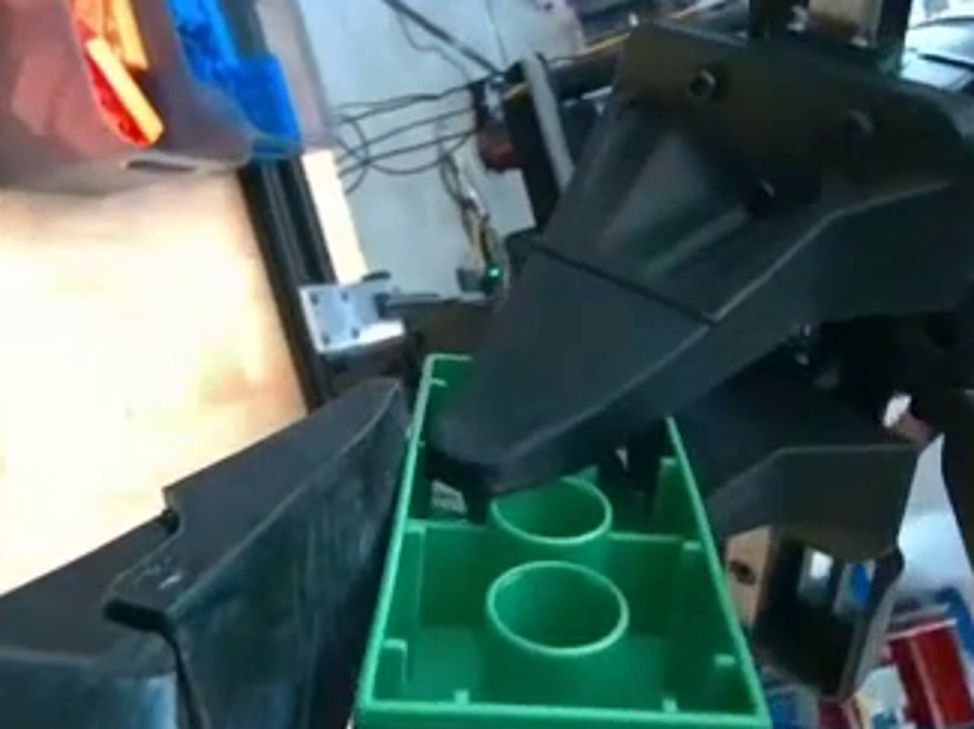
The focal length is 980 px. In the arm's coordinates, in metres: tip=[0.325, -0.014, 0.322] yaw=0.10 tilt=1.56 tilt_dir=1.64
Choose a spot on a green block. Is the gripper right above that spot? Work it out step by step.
Green block: pixel (558, 670)
Going straight down, the gripper lands at: (612, 464)
Offset right in the image ≈ -0.001 m
Offset up in the image ≈ -0.031 m
Image right, in the arm's axes = (cos(yaw), sin(yaw)) = (cos(0.10), sin(0.10)) = (0.995, 0.100)
Image up, in the arm's axes = (-sin(yaw), cos(yaw)) = (-0.100, 0.995)
Move = offset right * image right + offset up * image up = -0.001 * (0.995, 0.100) + (-0.031) * (-0.100, 0.995) = (0.002, -0.031) m
New position = tip + move = (0.325, -0.014) + (0.002, -0.031) = (0.327, -0.045) m
Length of the move = sqrt(0.002^2 + (-0.031)^2) = 0.031 m
Lined up (within 0.02 m)? 0.031 >= 0.02, so no
